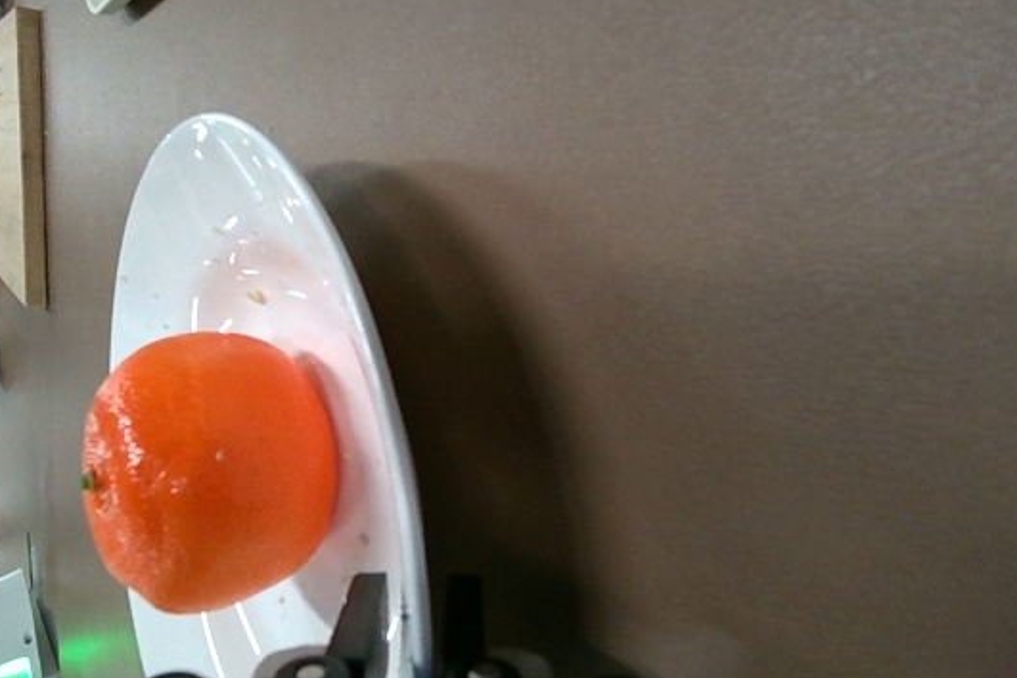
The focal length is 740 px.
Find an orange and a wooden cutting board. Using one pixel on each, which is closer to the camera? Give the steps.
Orange: pixel (207, 435), depth ~ 17.2 cm
Wooden cutting board: pixel (16, 257), depth ~ 64.7 cm
Compare the depths: 17.2 < 64.7
Closer: orange
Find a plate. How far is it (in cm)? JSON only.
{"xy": [228, 244], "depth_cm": 22.5}
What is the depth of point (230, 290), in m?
0.23
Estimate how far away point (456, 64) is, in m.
0.17
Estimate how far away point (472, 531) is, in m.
0.17
